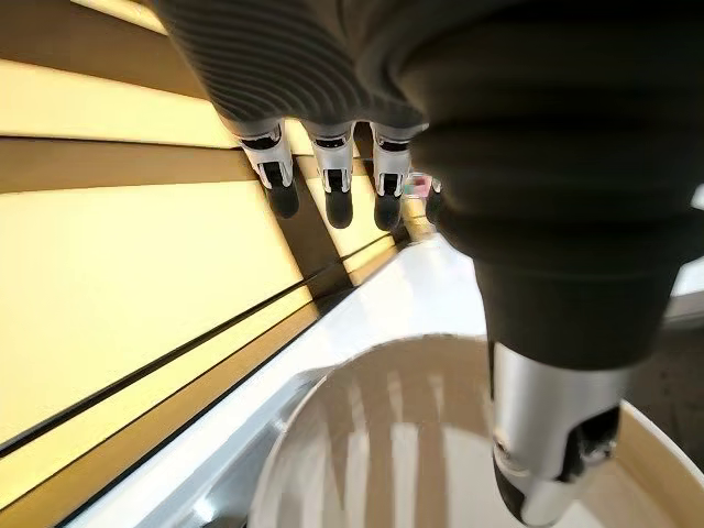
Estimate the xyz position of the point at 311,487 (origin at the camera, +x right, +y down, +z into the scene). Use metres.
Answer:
(-0.025, 0.107, 0.182)

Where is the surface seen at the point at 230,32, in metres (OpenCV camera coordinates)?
(-0.025, -0.049, 0.067)

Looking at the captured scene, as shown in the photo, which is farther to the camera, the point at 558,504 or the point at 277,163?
the point at 277,163

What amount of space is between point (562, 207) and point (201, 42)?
0.076 metres

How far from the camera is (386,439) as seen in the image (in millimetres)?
213

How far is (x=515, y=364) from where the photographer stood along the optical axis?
0.069m

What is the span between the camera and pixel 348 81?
0.075m

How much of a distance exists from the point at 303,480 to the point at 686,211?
0.612 ft

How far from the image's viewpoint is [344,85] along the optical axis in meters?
0.076

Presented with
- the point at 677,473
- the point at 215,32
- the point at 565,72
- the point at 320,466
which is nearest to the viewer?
the point at 565,72

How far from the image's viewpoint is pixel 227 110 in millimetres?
95

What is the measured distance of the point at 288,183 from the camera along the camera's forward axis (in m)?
0.163

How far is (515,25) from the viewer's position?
0.143 feet

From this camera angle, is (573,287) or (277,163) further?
(277,163)

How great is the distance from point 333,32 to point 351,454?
20.4cm

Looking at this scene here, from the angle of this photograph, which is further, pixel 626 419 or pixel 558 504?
pixel 626 419

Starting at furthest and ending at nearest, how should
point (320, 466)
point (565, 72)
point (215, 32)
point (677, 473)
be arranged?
point (320, 466), point (677, 473), point (215, 32), point (565, 72)

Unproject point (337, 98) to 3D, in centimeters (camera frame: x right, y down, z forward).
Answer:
(-0.5, -4.4, 8.1)

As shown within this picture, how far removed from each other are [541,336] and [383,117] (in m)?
0.069

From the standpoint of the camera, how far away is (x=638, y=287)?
54mm

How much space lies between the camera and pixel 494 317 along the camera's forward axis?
0.069 meters

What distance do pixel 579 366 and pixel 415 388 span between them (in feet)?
0.544

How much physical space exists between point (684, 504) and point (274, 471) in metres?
0.162
